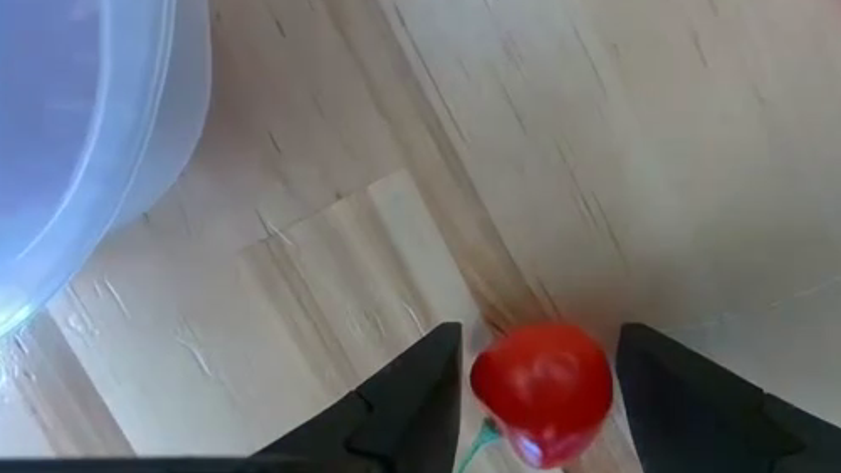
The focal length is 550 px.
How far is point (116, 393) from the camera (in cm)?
12.0
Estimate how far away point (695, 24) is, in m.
0.097
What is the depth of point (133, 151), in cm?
7.4
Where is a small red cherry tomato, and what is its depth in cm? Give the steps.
Pixel: (541, 388)
Opposite edges: (509, 329), (591, 444)
Size in the image = √((591 - 509)² + (444 - 329)²) = 141 px
Real size ≈ 2.5 cm
Depth = focal length · real size / size in the image = 550 · 2.5 / 141 = 9.8 cm
